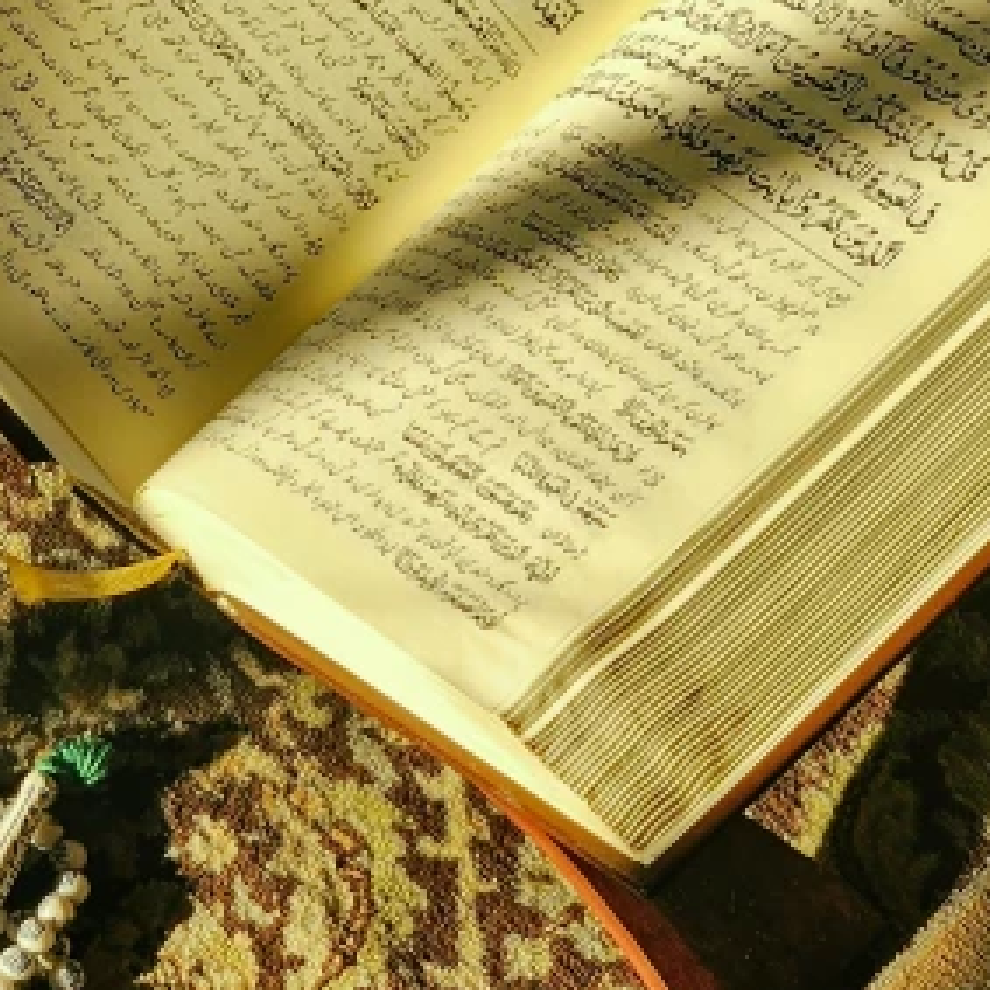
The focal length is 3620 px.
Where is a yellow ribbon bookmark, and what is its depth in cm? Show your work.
Location: (89, 578)
Edges: (12, 585), (183, 561)
Apparent span = sqrt((183 - 12)^2 + (585 - 561)^2) = 173 px
True span ≈ 4.2 cm
Depth = focal length * true span / apparent span = 3620 * 4.2 / 173 = 87.9 cm
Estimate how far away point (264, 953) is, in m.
1.00
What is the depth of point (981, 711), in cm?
100.5
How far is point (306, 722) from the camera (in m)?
1.01
